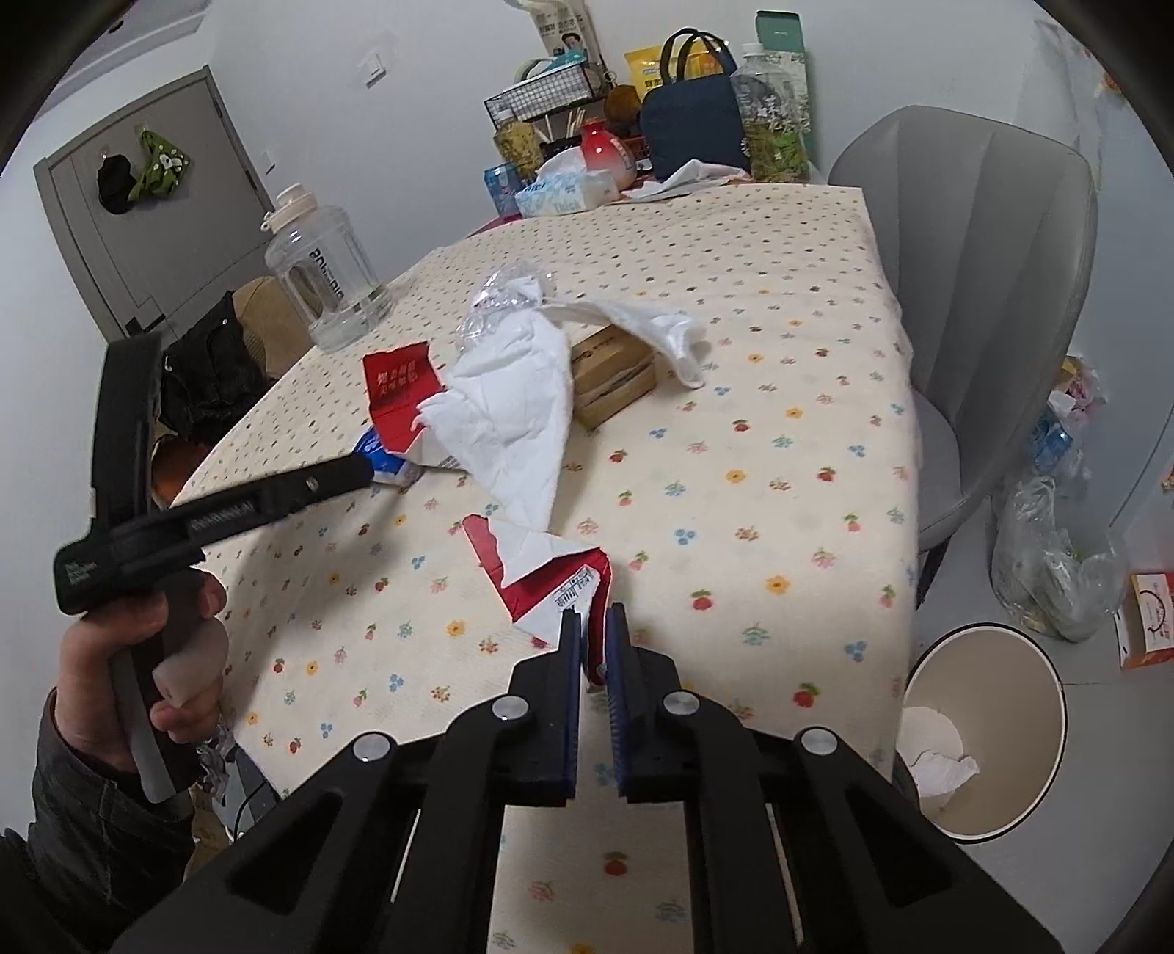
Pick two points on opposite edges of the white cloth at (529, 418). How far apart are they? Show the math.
True span ~ 6.0 cm
Edges: (469, 473), (571, 382)
Apparent span = sqrt((571 - 469)**2 + (473 - 382)**2) = 137 px
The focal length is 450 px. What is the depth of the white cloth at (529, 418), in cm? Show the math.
Depth = focal length * true span / apparent span = 450 * 6.0 / 137 = 19.7 cm
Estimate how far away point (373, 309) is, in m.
0.479
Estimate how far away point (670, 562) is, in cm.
15.7
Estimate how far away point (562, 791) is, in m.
0.064
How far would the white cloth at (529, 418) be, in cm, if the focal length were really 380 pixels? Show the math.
Depth = focal length * true span / apparent span = 380 * 6.0 / 137 = 16.6 cm
